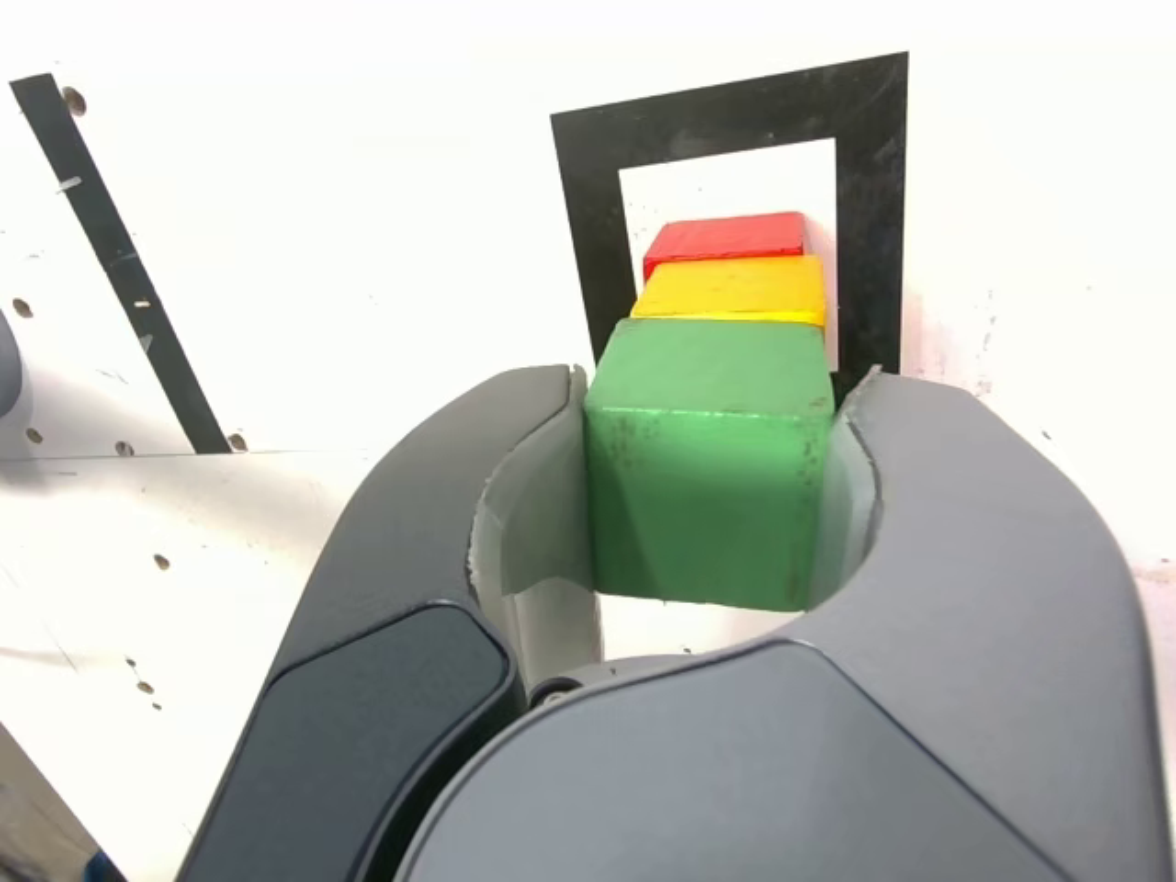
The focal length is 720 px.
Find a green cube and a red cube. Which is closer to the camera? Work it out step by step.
Green cube: at (710, 480), depth ≈ 10.6 cm
Red cube: at (724, 241), depth ≈ 18.7 cm
Comparison: 10.6 < 18.7
Closer: green cube
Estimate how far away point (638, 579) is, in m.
0.116
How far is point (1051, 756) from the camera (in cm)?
5.1
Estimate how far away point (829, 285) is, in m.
0.216
